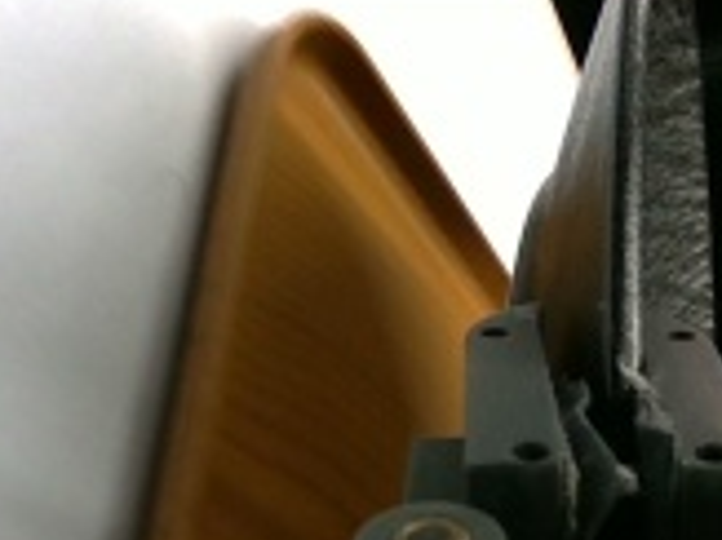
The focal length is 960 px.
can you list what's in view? there's a brown tray with a rounded corner, dark grey gripper parts, a pale grey surface on the left and a bright white area at the top.
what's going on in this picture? it's a blurry close-up from a gripper camera, with dark gripper fingers on the right next to a brown wood-grain tray with a raised rim.
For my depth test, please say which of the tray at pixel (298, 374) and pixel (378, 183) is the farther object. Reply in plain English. Comparing the tray at pixel (298, 374) with pixel (378, 183), the object at greater depth is pixel (378, 183).
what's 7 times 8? it's 56
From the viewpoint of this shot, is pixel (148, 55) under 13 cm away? No
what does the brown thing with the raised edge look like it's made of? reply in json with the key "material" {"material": "wood or a wood-look finish"}
